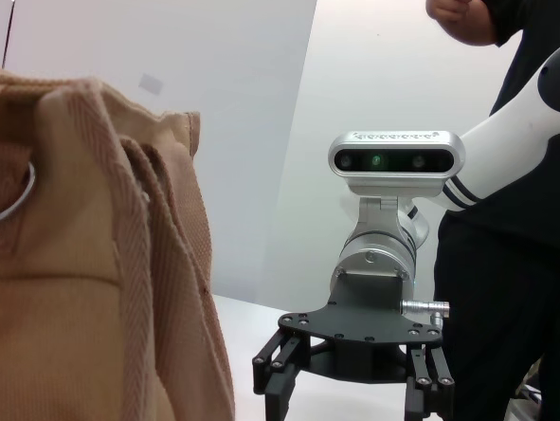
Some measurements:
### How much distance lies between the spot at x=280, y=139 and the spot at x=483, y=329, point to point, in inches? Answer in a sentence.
The spot at x=280, y=139 and the spot at x=483, y=329 sit about 18.2 inches from each other.

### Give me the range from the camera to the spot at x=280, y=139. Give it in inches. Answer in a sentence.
From where the picture was taken, the spot at x=280, y=139 is about 31.6 inches away.

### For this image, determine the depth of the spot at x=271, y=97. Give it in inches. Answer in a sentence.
The camera sees the spot at x=271, y=97 at a depth of 31.2 inches.

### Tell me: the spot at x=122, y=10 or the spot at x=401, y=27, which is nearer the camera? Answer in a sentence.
Comparing how far the spot at x=122, y=10 and the spot at x=401, y=27 are from the camera, the nearer is the spot at x=122, y=10.

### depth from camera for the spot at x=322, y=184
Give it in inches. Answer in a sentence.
The spot at x=322, y=184 appears at a camera distance of 78.5 inches.

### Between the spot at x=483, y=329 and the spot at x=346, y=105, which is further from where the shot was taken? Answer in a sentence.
Between the spot at x=346, y=105 and the spot at x=483, y=329, the more distant from the lens is the spot at x=346, y=105.

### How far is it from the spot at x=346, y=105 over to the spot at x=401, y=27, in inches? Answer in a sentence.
Between the spot at x=346, y=105 and the spot at x=401, y=27, the distance is 12.0 inches.

